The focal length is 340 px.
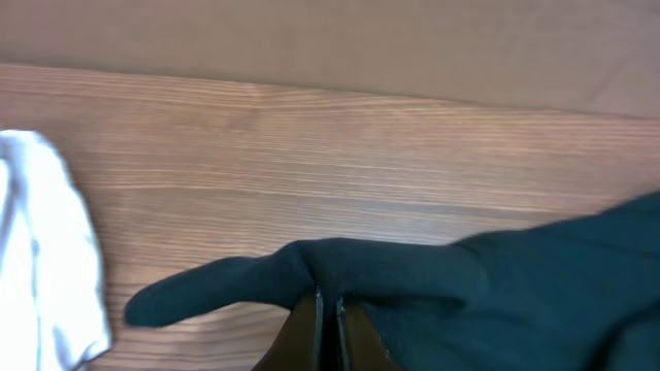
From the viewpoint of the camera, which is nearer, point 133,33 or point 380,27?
point 380,27

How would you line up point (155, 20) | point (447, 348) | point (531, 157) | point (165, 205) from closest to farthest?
1. point (447, 348)
2. point (165, 205)
3. point (155, 20)
4. point (531, 157)

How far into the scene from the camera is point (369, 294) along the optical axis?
0.972ft

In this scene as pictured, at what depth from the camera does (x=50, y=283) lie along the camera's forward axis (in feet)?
0.826

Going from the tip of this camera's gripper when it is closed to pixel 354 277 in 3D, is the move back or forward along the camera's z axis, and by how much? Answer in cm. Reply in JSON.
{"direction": "forward", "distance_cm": 20.5}

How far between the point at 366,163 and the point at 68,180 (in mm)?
295

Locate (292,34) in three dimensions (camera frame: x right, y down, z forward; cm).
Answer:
(-4.4, -17.4, 38.2)

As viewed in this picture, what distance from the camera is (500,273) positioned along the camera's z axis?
1.024ft

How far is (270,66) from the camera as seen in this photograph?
426mm

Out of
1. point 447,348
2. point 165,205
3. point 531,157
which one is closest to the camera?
point 447,348

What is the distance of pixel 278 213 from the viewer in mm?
351

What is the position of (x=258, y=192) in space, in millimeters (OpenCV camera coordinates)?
(-79, 6, 363)

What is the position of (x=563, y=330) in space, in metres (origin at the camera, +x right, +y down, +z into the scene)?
(0.205, 0.127, 0.291)

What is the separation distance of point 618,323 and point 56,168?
20.82 inches

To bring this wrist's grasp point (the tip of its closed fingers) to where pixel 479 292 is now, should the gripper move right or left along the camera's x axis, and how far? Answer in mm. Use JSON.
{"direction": "right", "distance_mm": 135}

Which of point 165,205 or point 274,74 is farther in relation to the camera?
point 274,74

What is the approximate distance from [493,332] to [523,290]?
1.96 inches

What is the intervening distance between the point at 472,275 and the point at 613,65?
12.12 inches

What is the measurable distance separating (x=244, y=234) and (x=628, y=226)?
1.310 feet

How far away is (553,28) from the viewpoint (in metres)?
0.352

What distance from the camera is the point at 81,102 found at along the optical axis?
0.415 m

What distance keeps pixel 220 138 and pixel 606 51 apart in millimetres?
451

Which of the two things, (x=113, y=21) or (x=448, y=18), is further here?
(x=113, y=21)

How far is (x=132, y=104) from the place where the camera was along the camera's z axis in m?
0.418

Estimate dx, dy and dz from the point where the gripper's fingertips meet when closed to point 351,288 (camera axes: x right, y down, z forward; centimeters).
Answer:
(1.9, 5.7, 20.2)

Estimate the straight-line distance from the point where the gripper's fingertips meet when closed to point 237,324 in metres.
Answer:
0.230

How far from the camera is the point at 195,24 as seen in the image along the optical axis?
380 mm
